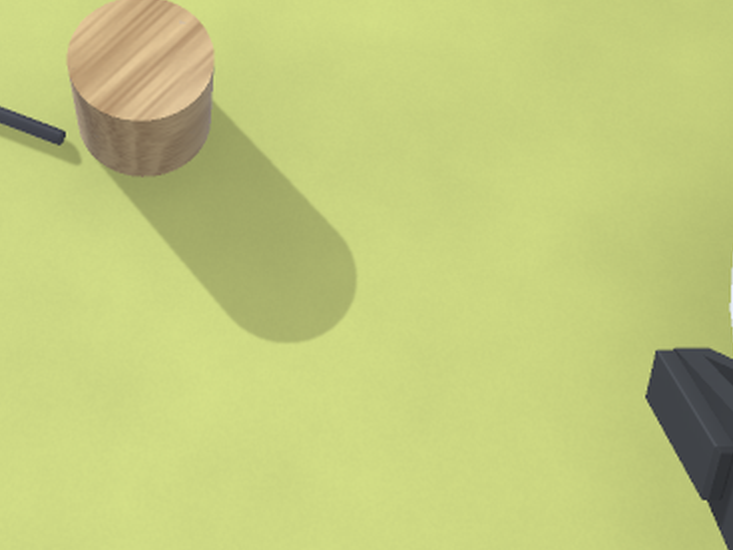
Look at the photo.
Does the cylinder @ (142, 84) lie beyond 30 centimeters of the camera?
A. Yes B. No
B. No
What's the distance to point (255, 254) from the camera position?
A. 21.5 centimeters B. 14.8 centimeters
A. 21.5 centimeters
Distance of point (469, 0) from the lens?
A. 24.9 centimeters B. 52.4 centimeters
A. 24.9 centimeters
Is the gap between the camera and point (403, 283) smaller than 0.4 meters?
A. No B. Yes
B. Yes
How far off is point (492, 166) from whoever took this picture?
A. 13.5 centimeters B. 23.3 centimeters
B. 23.3 centimeters
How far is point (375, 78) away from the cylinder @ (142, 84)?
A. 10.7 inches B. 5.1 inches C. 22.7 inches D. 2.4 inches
D. 2.4 inches
